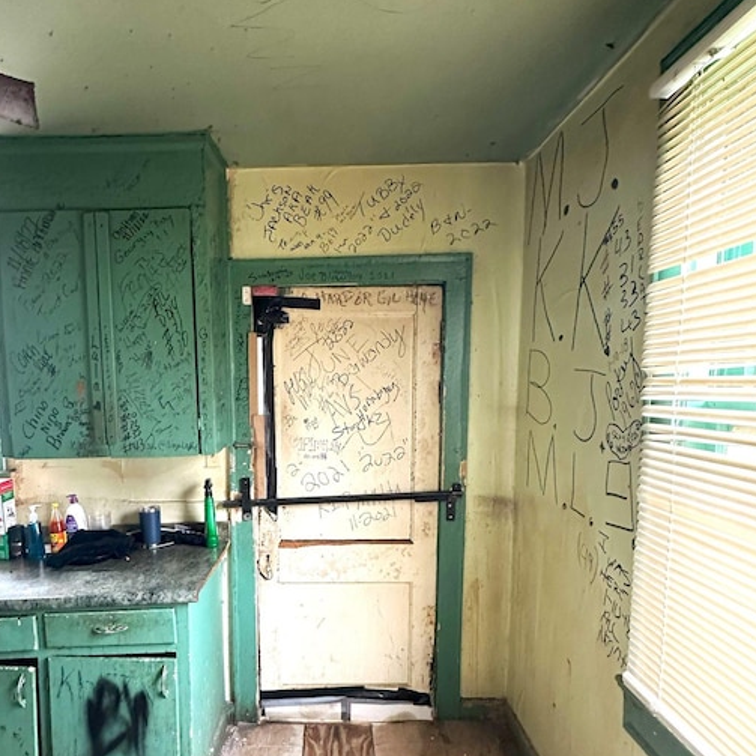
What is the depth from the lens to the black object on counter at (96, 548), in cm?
210.4
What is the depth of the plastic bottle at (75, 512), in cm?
225.2
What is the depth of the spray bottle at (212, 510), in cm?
226.0
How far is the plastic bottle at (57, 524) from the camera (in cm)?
221.5
